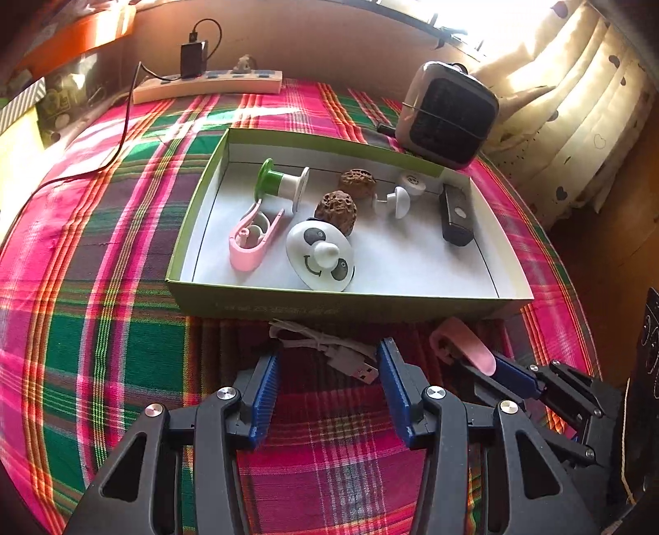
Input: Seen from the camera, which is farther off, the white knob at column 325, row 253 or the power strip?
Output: the power strip
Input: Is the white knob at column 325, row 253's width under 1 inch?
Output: yes
